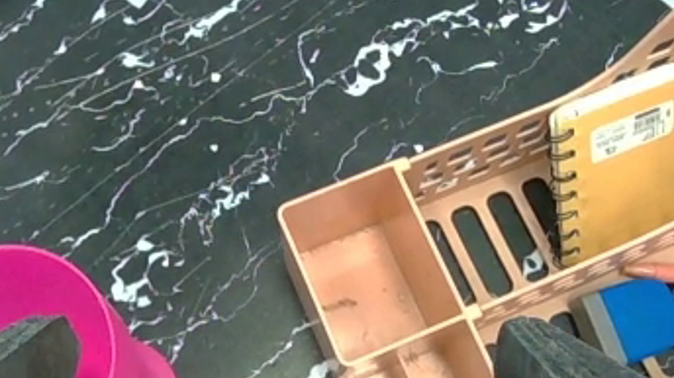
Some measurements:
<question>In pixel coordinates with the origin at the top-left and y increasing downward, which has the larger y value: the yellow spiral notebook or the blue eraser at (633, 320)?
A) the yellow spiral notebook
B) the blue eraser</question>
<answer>B)</answer>
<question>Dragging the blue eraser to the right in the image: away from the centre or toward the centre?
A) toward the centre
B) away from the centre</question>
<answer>B)</answer>
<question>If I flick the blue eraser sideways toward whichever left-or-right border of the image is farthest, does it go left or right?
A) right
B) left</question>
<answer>B)</answer>
